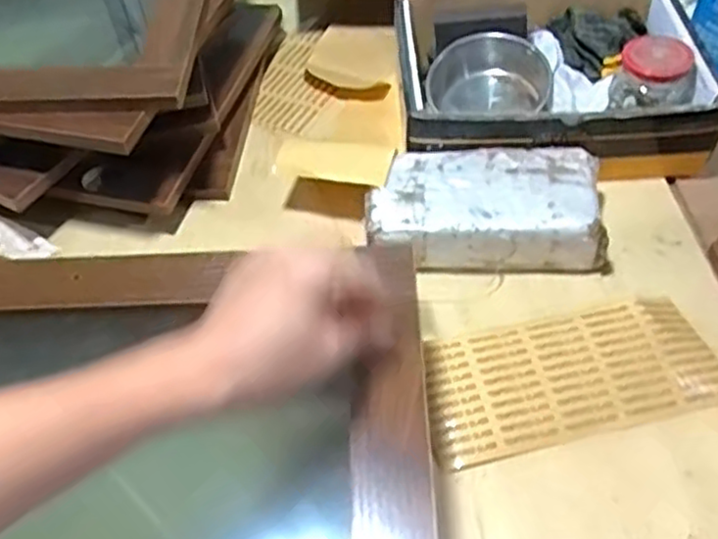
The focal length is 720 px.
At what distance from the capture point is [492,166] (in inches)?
26.21

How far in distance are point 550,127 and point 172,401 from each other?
1.530ft

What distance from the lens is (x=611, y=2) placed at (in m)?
0.812

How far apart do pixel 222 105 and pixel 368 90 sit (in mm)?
170

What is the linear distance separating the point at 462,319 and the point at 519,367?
0.254 ft

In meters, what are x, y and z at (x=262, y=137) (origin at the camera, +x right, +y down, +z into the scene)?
(-0.108, -0.147, 0.806)

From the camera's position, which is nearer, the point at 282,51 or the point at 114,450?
the point at 114,450

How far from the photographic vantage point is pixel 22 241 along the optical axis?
694 millimetres

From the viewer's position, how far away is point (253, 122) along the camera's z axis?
81.4cm

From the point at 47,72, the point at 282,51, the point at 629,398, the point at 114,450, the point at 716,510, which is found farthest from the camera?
the point at 282,51

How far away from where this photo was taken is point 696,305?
0.633 meters

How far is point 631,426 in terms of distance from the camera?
1.833 feet

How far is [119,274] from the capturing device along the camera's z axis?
0.501m

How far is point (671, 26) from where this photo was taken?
77.8cm

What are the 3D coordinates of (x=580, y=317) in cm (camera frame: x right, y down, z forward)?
(18.7, 4.0, 60.9)

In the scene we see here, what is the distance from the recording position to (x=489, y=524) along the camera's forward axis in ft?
1.693

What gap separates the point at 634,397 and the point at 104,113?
19.83 inches

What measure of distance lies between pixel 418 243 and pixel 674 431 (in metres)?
0.255

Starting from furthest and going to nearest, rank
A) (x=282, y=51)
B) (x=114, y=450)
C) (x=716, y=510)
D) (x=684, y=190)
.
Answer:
(x=282, y=51) → (x=684, y=190) → (x=716, y=510) → (x=114, y=450)

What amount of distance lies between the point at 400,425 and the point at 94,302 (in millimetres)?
231

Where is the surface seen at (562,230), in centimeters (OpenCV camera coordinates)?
(17.6, -3.3, 62.1)

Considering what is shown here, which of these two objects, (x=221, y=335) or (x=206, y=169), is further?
(x=206, y=169)
